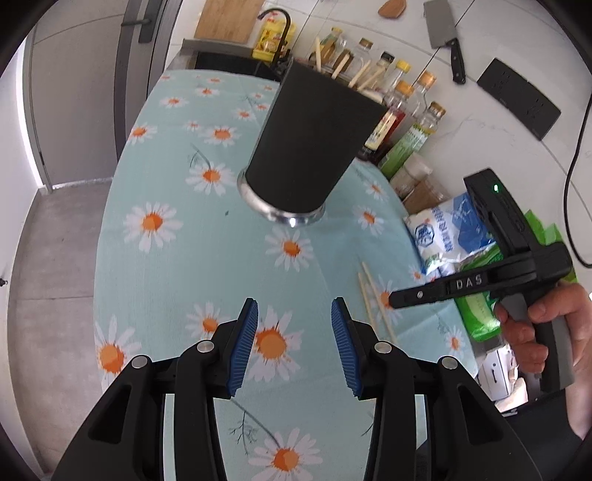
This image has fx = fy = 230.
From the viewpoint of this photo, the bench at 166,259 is 180 millimeters away.
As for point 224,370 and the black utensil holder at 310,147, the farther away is the black utensil holder at 310,147.
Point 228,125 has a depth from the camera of 335 millimeters.
